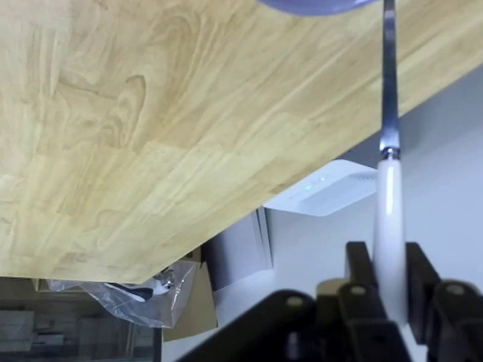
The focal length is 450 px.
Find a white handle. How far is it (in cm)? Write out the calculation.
Pixel: (389, 260)
Opposite edges: (373, 243), (405, 242)
Apparent size = sqrt((405 - 373)^2 + (243 - 242)^2) = 32 px
Physical size ≈ 1.1 cm
Distance = focal length * physical size / apparent size = 450 * 1.1 / 32 = 15.5 cm
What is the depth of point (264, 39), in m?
0.373
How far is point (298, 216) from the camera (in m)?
1.591
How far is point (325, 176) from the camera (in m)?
1.117
